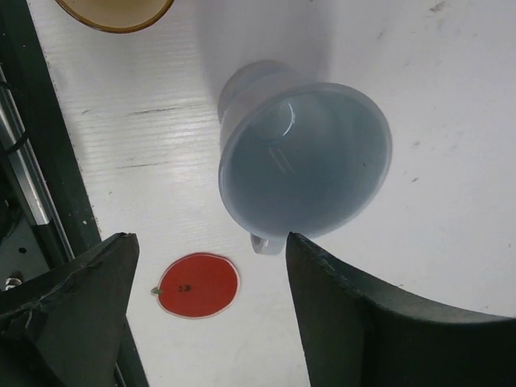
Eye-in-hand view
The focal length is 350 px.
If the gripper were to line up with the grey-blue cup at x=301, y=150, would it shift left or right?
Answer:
right
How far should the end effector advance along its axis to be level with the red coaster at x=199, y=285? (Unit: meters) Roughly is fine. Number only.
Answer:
0.07
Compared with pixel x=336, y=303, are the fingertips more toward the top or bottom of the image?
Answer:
top
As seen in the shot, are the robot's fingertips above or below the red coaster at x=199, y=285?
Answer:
above
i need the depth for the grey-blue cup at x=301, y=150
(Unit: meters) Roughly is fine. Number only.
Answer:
0.23
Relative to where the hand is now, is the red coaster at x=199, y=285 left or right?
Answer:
left
